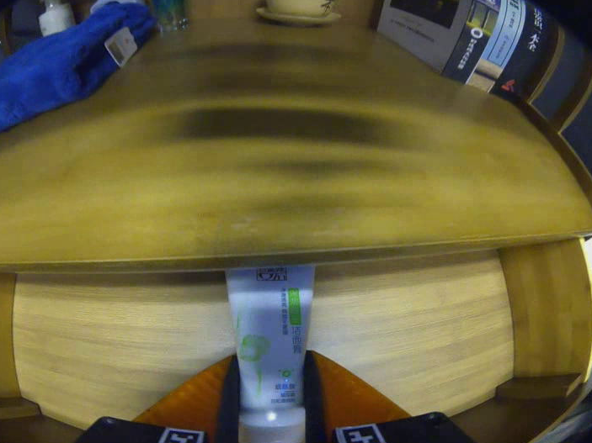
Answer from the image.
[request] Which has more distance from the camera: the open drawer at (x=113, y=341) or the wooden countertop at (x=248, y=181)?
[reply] The open drawer, I'd say.
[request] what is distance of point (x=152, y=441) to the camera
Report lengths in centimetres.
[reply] Roughly 3.9 cm.
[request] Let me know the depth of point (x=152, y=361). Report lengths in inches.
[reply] Estimated at 6.5 in.
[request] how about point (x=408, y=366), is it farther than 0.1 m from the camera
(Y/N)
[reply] Y
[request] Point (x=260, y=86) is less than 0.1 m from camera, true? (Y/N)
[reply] N
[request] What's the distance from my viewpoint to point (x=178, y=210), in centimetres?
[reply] 9.4 cm or so.
